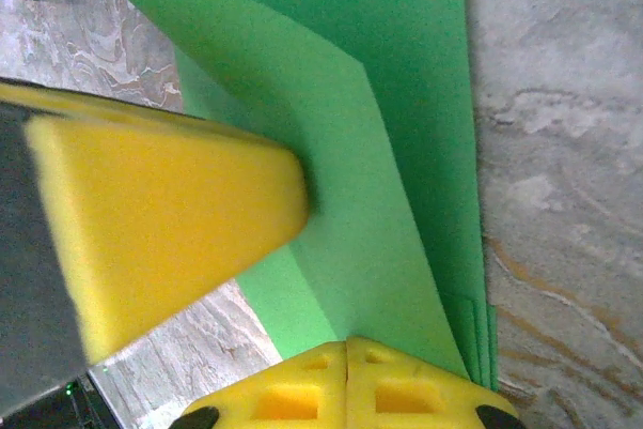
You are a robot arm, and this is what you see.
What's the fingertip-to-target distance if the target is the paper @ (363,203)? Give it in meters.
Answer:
0.037 m
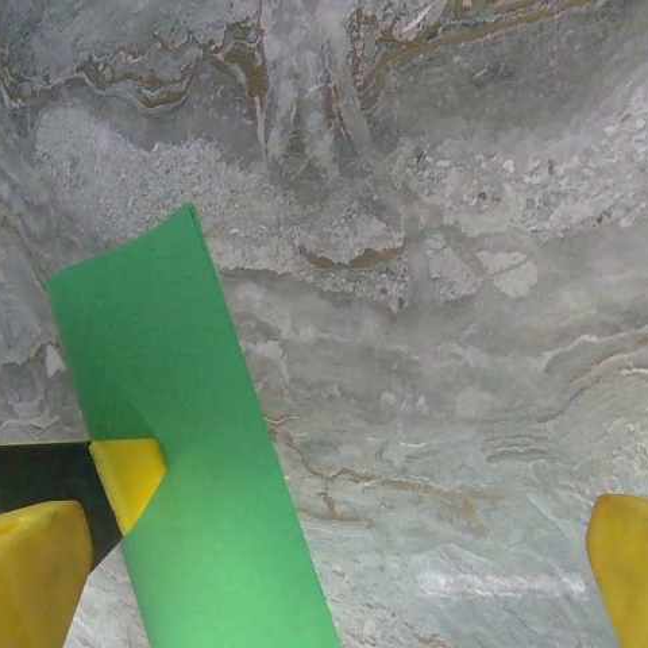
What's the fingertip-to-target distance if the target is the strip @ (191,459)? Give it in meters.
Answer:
0.151 m
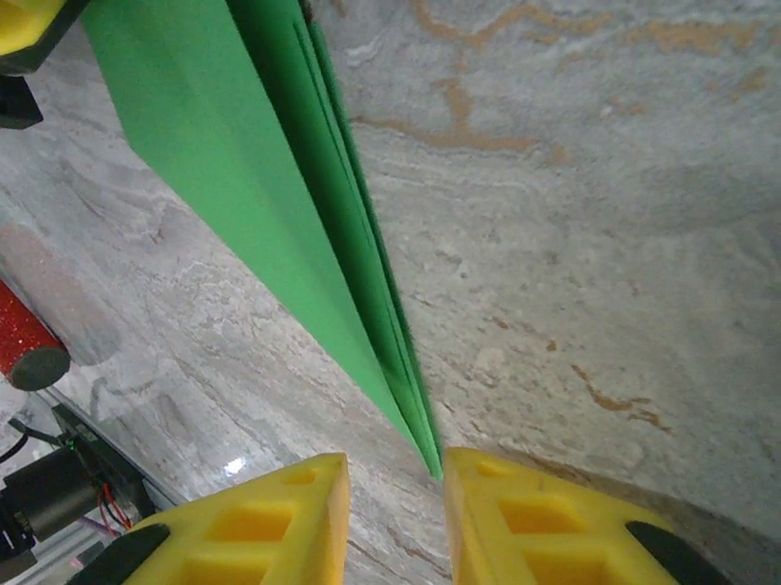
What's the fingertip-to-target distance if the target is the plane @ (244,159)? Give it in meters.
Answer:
0.078 m
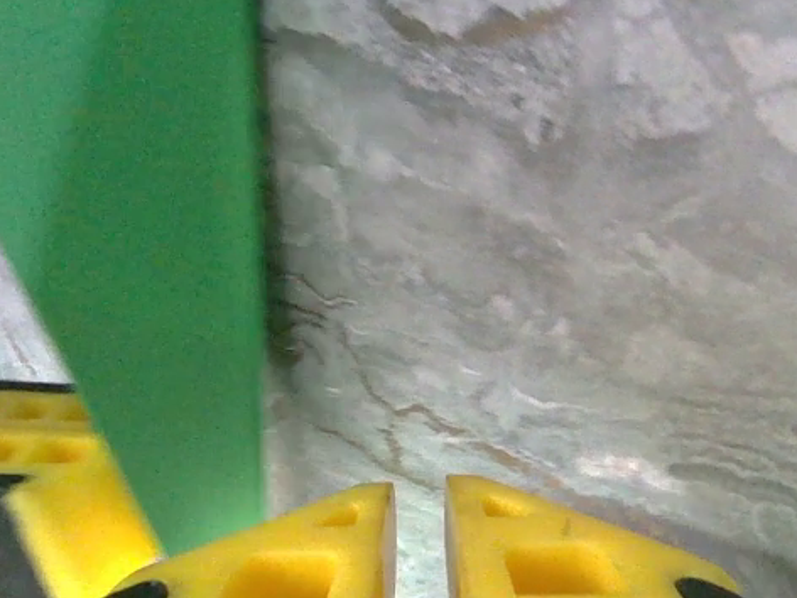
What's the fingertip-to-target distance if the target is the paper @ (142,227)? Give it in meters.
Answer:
0.086 m
